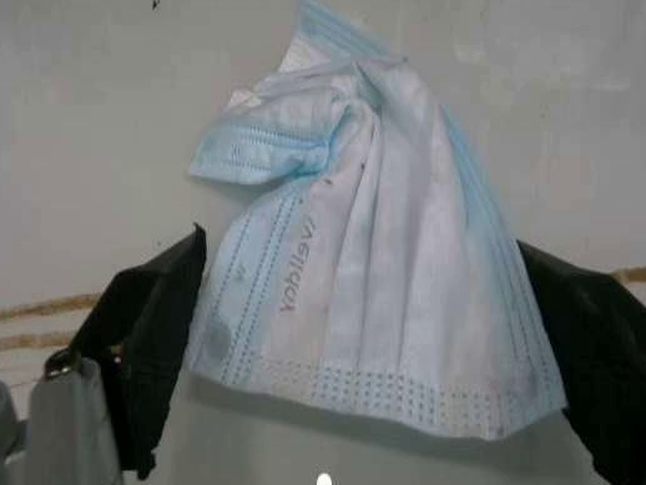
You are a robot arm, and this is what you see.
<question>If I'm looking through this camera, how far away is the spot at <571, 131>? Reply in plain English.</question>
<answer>The estimated depth of the spot at <571, 131> from the camera is 15.4cm.</answer>
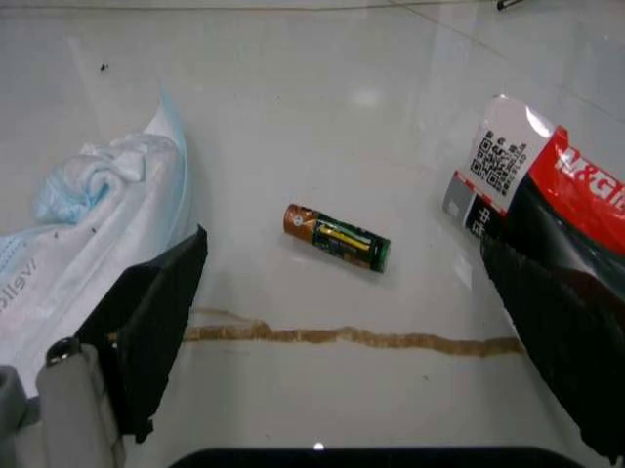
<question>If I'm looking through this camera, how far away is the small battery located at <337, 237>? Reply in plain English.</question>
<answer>The estimated depth of the small battery located at <337, 237> from the camera is 12.0cm.</answer>
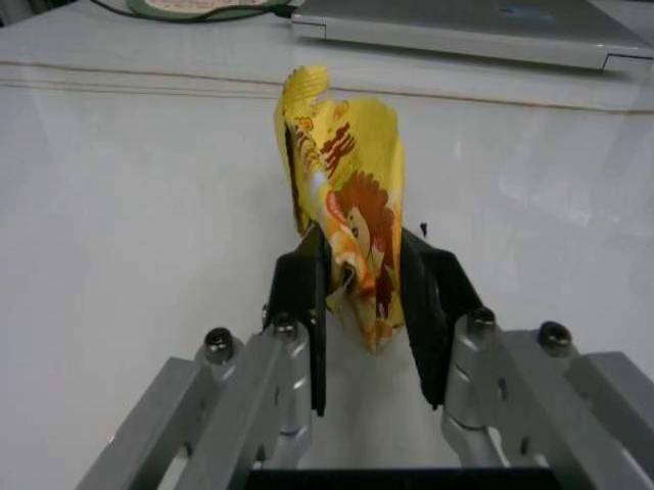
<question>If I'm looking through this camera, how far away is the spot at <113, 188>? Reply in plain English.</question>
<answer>The estimated depth of the spot at <113, 188> from the camera is 17.5cm.</answer>
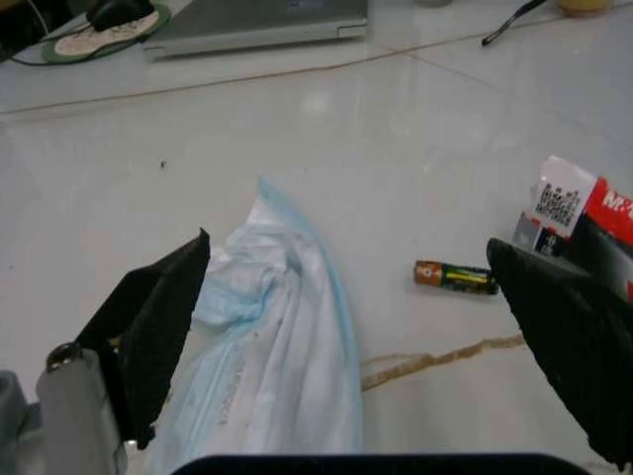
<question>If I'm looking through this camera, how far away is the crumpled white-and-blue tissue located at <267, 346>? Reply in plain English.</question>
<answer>The estimated depth of the crumpled white-and-blue tissue located at <267, 346> from the camera is 16.0cm.</answer>
